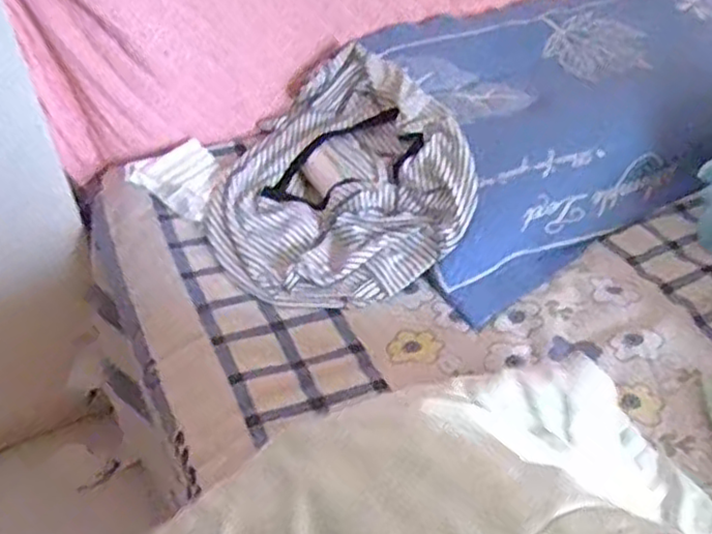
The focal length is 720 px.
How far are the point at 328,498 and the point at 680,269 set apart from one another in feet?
2.010

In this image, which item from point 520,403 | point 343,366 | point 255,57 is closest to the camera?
point 520,403

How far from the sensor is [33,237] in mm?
1076

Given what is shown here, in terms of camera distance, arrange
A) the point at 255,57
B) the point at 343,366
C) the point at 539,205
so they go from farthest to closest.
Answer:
the point at 255,57
the point at 539,205
the point at 343,366

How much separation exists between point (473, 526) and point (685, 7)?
1015mm

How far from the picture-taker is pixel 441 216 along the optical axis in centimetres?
86.9

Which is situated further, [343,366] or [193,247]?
[193,247]

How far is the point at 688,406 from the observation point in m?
0.721

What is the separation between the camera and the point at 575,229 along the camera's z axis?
902 mm

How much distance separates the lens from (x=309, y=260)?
85.9cm

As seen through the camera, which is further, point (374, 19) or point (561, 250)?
point (374, 19)

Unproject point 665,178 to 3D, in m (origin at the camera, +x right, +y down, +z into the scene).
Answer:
(0.414, -0.118, 0.961)

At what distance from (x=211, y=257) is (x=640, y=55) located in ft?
2.248

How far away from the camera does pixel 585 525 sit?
0.378 m

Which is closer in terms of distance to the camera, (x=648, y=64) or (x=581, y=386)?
(x=581, y=386)

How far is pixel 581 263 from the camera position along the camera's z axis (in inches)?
34.67

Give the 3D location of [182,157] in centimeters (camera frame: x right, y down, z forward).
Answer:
(-23.9, -15.0, 99.1)

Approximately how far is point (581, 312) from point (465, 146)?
0.246m

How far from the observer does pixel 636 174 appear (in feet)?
3.102

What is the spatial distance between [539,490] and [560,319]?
426 mm

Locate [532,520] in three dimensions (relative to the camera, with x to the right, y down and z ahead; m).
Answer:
(0.095, 0.136, 0.389)

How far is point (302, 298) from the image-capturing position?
2.713ft

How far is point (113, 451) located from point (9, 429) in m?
0.164
